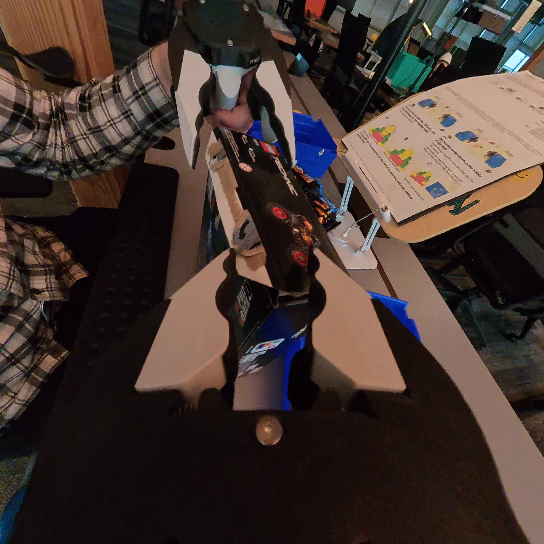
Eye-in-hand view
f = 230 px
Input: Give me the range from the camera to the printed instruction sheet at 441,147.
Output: Roughly 436 mm.
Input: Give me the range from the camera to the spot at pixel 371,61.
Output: Roughly 2597 mm.
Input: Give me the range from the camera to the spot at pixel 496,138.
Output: Roughly 401 mm.
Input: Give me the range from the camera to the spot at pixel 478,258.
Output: Roughly 1281 mm.
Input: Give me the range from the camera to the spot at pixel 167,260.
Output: Roughly 408 mm.
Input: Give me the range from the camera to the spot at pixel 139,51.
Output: Roughly 2615 mm.
